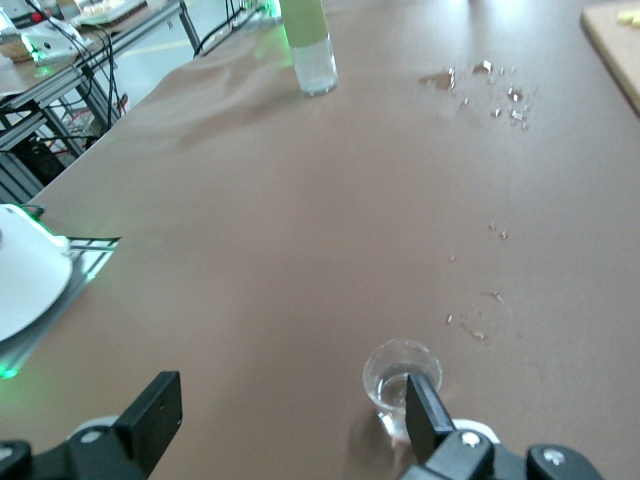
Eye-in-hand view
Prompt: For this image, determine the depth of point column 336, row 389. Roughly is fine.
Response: approximately 30 cm

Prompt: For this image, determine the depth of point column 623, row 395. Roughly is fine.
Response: approximately 26 cm

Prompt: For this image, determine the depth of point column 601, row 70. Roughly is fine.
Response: approximately 54 cm

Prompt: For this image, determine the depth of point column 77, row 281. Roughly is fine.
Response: approximately 47 cm

